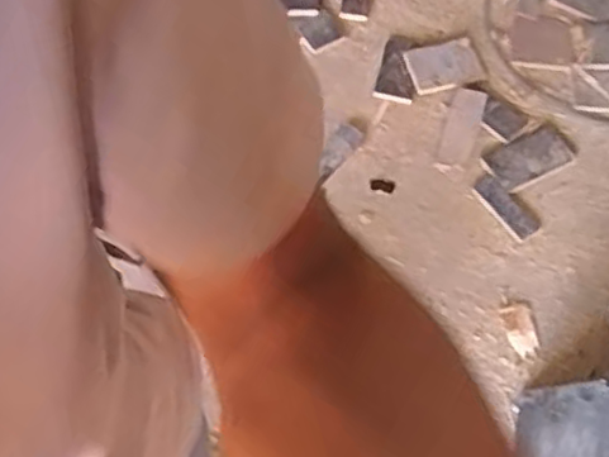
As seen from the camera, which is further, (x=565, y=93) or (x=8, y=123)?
(x=565, y=93)

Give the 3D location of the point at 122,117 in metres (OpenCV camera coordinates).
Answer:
(-0.044, -0.027, 0.197)

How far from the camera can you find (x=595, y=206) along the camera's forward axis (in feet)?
5.656

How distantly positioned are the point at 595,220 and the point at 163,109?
1.632 m

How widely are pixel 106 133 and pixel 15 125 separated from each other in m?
0.021

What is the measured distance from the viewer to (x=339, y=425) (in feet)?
0.661

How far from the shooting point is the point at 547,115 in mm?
1834

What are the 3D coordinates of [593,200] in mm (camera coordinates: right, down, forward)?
(599, -58, 1734)

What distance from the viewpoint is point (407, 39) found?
6.428 ft

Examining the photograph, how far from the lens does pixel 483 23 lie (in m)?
1.963

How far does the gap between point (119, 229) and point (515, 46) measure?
1.836 metres

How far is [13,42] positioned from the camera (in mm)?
180

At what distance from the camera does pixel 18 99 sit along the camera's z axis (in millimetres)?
189

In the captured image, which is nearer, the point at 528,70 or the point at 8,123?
the point at 8,123

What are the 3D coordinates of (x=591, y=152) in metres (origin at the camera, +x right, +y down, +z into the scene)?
(0.621, -0.165, 1.802)

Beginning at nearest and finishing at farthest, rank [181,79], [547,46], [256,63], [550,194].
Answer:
[181,79]
[256,63]
[550,194]
[547,46]

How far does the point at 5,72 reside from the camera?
18.5cm

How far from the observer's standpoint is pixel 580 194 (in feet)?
5.718

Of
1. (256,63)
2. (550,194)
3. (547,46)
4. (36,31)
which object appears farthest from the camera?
(547,46)

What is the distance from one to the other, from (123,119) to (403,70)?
5.849ft

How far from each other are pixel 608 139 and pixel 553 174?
0.528 feet

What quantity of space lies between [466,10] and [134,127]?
189.6 centimetres
